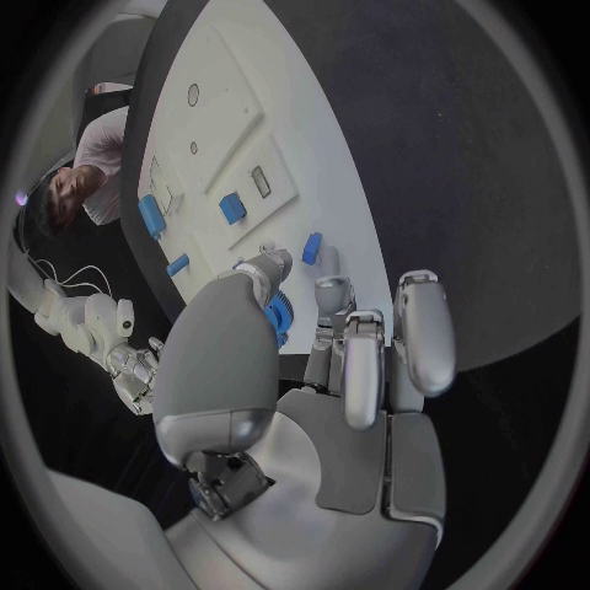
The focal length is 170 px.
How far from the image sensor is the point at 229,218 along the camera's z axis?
0.150 meters

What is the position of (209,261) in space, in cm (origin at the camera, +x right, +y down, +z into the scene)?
(-13.6, -4.3, 23.8)

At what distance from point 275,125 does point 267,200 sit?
5.6cm

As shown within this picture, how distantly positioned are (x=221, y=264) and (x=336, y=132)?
0.199 m

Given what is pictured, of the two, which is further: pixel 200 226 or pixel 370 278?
pixel 200 226

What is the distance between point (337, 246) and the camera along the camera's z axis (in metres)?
0.148

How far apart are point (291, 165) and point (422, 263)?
0.444 feet

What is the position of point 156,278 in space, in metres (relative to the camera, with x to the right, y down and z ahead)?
(-0.454, -0.044, 0.424)

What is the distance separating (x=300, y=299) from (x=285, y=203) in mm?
89

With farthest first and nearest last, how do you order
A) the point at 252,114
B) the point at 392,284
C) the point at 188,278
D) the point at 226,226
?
the point at 188,278
the point at 226,226
the point at 392,284
the point at 252,114

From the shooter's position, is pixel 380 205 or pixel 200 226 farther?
pixel 200 226

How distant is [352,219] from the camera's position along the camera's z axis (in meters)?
0.131

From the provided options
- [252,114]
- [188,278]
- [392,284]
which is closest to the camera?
[252,114]

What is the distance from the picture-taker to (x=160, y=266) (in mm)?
362

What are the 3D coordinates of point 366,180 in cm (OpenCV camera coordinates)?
(5.7, -7.4, 11.3)

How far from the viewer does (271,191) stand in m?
0.138

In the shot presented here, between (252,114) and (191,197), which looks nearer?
(252,114)

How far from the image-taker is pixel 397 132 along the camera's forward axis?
0.283 feet

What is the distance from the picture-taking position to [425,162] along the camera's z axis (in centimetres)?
8.7

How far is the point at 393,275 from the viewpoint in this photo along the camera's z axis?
0.454 ft

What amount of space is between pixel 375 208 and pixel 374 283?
0.057 metres

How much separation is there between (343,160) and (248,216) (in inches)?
4.00

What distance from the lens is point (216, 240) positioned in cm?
20.9
